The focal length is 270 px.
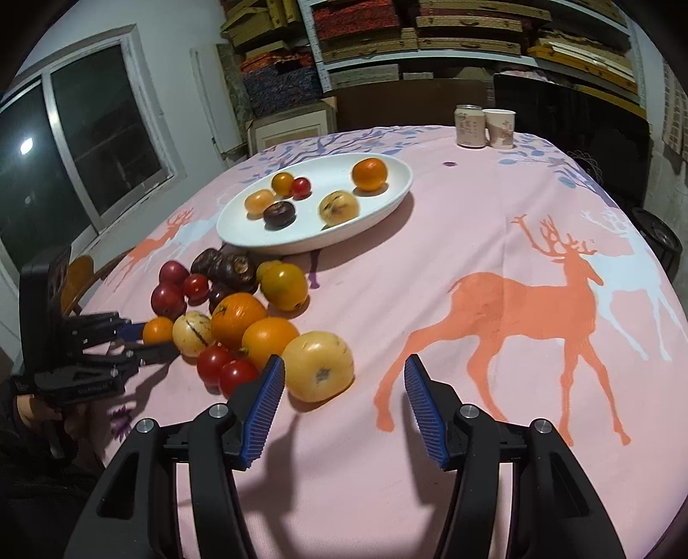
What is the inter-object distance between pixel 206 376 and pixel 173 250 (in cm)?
30.5

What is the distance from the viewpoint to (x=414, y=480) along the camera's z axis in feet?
0.346

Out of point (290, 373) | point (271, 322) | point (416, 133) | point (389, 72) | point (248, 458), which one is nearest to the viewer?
point (248, 458)

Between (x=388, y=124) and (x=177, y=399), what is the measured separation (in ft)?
4.899

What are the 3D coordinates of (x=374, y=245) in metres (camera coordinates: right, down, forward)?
(0.028, -0.047, 0.256)

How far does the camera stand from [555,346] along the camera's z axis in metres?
0.137

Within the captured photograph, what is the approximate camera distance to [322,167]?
404 millimetres

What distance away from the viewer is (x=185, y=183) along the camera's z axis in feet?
4.105

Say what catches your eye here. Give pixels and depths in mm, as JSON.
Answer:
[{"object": "yellow fruit", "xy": [318, 366], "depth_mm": 140}, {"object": "can", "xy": [470, 127], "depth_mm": 415}, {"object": "paper cup", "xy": [500, 128], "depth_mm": 395}]

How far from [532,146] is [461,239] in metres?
0.442

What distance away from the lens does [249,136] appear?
57.95 inches

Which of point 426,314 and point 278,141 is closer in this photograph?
point 426,314

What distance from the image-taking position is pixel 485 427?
0.066 metres

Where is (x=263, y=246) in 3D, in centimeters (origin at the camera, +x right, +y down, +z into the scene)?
(-7.6, -4.3, 23.3)

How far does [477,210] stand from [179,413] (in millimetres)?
351

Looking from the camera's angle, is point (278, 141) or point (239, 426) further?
point (278, 141)

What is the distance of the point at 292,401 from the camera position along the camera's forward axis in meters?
0.154

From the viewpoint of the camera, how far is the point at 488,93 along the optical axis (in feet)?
2.924
